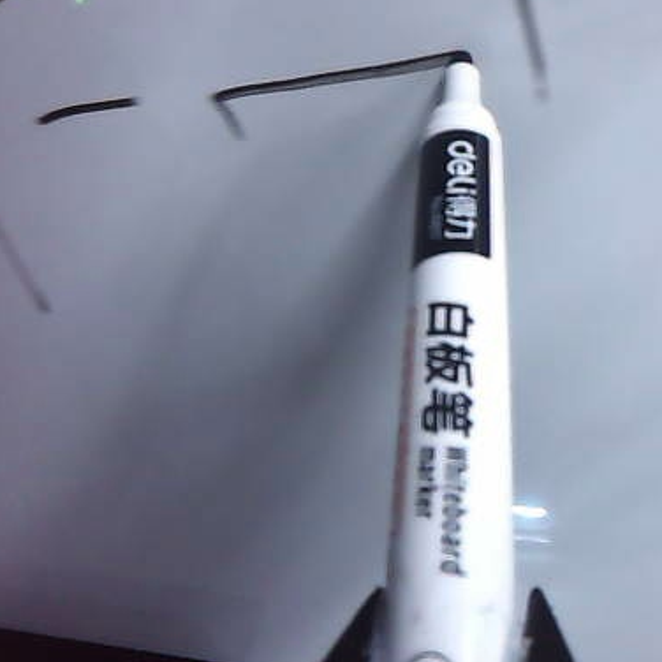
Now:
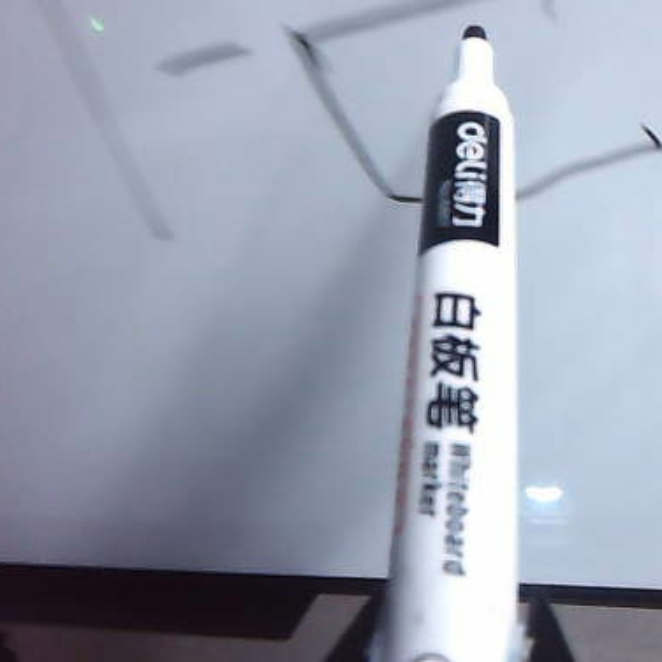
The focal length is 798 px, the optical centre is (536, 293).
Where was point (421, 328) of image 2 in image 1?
moved
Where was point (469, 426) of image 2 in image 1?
moved
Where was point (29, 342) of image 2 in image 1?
out of view
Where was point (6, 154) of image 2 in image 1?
out of view
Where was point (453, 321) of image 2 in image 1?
moved
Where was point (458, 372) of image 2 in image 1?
moved
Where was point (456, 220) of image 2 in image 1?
moved
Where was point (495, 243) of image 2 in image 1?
moved
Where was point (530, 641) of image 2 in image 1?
on the gripper
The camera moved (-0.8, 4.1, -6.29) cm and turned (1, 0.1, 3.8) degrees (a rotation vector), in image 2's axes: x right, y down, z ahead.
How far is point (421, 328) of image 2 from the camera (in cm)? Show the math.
In image 1: it moved, so can't triangulate
Depth by eye ≈ 10.7 cm
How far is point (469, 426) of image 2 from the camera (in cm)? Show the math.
In image 1: it moved, so can't triangulate
Depth by eye ≈ 9.8 cm
